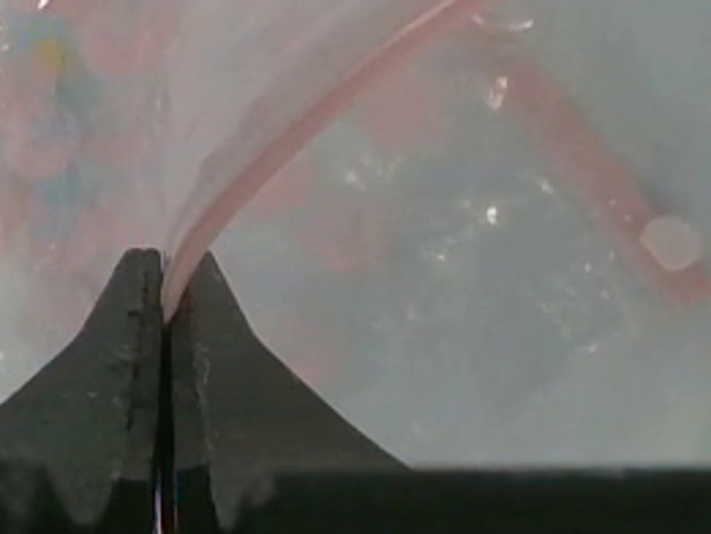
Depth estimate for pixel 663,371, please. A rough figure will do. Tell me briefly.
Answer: Pixel 663,371 sits about 31 centimeters away.
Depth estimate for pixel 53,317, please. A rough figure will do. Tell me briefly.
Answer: Pixel 53,317 sits about 33 centimeters away.
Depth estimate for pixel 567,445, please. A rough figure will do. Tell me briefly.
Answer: Pixel 567,445 sits about 31 centimeters away.
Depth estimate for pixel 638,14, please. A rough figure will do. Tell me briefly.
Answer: Pixel 638,14 sits about 33 centimeters away.
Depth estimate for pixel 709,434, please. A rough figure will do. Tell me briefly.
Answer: Pixel 709,434 sits about 31 centimeters away.
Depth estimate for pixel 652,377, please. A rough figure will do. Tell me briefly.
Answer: Pixel 652,377 sits about 31 centimeters away.
